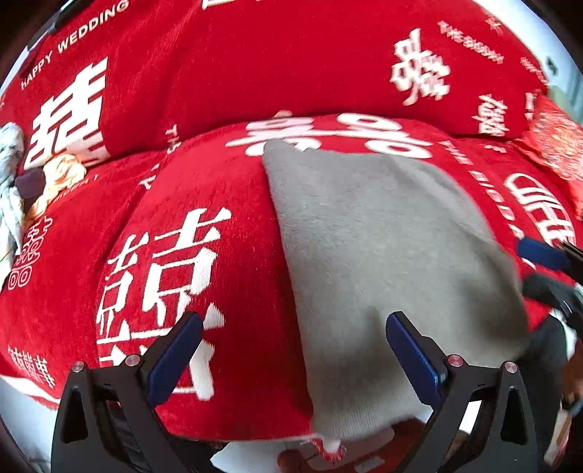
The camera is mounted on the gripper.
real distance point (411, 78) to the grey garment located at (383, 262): 50 cm.
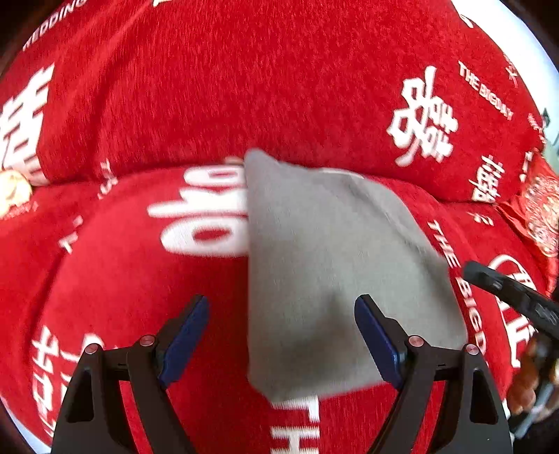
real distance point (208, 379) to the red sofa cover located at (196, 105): 32 cm.
